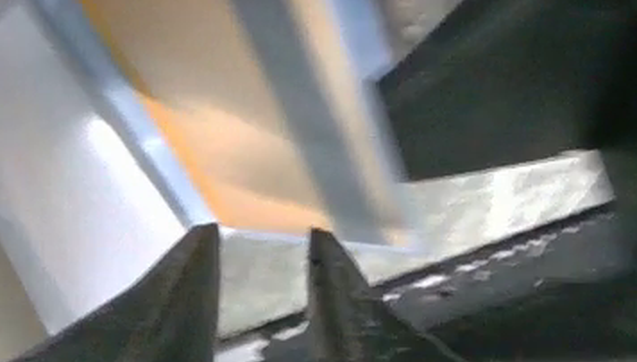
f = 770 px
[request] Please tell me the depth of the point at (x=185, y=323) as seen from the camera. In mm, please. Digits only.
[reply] 116
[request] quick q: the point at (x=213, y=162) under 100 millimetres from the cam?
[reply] no
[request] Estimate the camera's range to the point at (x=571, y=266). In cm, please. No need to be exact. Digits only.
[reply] 38
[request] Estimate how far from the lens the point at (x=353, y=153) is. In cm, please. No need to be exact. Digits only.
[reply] 18
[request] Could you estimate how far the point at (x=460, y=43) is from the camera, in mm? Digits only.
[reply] 156
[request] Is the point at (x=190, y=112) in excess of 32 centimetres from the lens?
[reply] no
